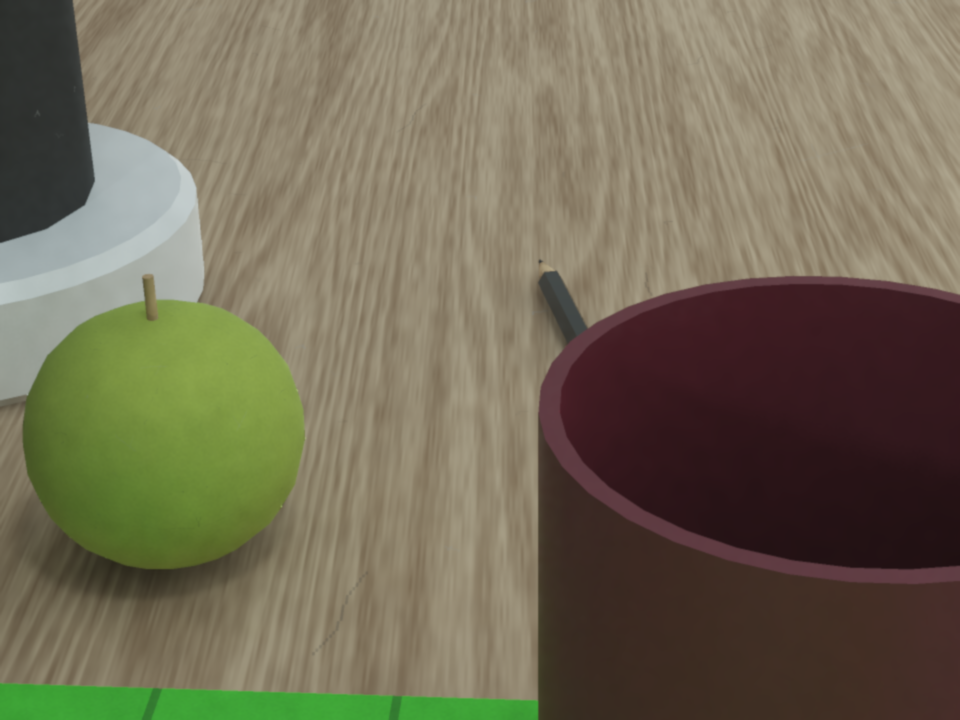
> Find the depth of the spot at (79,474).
37.7 centimeters
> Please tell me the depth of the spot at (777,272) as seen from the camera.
54.2 centimeters
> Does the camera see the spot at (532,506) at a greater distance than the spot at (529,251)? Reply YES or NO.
NO
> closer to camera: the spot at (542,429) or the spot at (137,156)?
the spot at (542,429)
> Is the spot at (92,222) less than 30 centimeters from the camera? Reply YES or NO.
NO
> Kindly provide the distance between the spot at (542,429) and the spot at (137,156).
32.0 centimeters
